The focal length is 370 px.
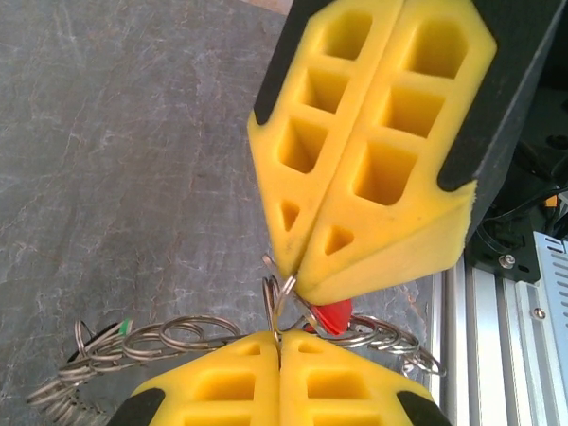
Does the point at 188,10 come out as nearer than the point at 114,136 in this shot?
No

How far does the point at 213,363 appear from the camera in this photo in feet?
0.240

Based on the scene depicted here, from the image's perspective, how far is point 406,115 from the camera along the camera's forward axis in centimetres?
7.4

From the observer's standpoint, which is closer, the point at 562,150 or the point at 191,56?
the point at 562,150

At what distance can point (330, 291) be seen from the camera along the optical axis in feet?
0.262

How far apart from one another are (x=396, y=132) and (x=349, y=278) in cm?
3.0

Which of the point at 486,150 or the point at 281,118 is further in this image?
the point at 281,118

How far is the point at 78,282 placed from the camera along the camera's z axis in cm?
27.2

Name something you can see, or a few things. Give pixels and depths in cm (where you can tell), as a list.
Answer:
- keyring (166, 336)
- red-headed key (334, 316): 9.5 cm

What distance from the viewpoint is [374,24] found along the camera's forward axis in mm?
75

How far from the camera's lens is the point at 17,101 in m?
0.364

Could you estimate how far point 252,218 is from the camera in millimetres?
337

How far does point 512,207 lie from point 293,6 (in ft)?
1.175

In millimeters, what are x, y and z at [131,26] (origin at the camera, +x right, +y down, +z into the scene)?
(-200, -245, 478)

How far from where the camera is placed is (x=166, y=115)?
0.393m

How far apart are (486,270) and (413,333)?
0.109 m

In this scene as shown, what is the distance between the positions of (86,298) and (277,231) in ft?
0.796

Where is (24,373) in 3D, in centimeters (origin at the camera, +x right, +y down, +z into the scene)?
(-16.6, 10.3, 23.2)
